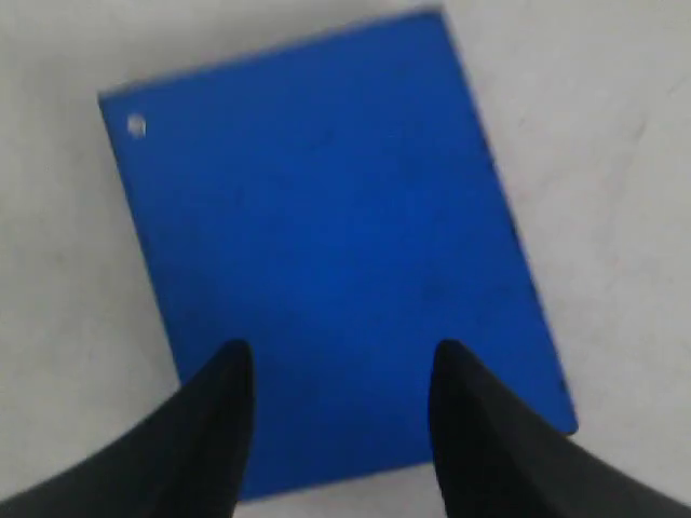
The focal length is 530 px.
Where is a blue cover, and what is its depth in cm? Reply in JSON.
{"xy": [324, 217], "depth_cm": 20.2}
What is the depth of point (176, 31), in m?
0.24
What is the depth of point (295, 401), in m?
0.20
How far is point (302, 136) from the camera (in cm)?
20.2
